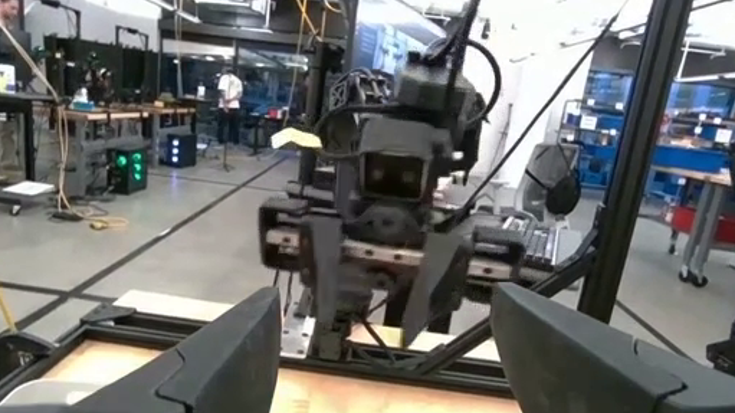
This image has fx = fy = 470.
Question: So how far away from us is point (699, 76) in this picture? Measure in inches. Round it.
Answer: 216

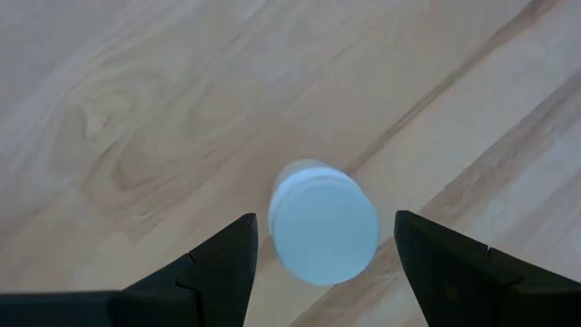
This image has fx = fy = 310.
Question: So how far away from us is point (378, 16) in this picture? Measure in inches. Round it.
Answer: 6

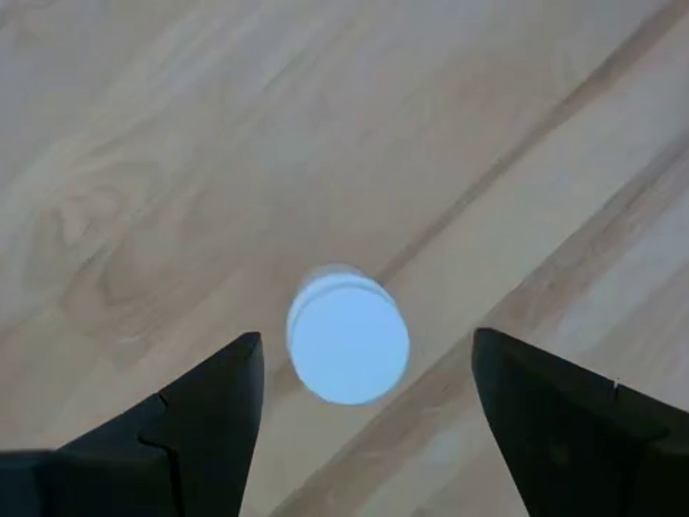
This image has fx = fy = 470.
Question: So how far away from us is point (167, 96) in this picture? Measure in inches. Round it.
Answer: 8

